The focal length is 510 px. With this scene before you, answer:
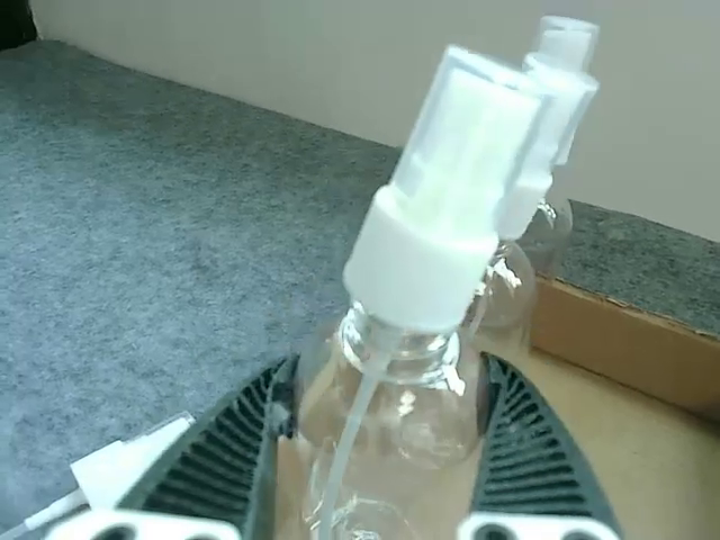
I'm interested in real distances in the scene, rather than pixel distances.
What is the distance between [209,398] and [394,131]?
26.0 centimetres

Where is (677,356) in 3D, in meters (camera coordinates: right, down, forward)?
(0.125, 0.035, 0.208)

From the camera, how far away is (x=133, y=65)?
50.8 cm

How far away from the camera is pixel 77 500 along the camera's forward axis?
16.8 centimetres

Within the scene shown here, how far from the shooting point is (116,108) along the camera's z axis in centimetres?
43.1

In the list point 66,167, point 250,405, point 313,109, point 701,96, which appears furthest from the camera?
point 313,109

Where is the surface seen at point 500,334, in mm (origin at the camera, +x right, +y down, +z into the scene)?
(37, 19, 148)

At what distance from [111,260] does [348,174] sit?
0.165 metres

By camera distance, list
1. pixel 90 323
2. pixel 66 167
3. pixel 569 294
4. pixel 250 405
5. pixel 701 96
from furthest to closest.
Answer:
1. pixel 66 167
2. pixel 701 96
3. pixel 90 323
4. pixel 569 294
5. pixel 250 405

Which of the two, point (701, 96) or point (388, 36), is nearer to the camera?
point (701, 96)

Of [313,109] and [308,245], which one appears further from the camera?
[313,109]

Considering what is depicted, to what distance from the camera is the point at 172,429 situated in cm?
18.7

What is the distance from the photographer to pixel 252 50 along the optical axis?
0.426 meters

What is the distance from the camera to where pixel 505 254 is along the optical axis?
14.0cm

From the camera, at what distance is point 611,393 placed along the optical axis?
0.225m

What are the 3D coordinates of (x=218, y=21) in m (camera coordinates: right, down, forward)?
(-0.129, -0.209, 0.429)

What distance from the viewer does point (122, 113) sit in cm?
42.6

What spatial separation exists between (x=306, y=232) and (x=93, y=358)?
0.435 feet

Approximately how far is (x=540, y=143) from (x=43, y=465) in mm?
204

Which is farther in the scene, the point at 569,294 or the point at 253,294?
the point at 253,294

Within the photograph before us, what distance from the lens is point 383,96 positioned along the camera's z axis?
388 millimetres

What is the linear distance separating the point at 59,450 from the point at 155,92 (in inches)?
14.15

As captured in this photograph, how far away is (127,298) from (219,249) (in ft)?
0.186
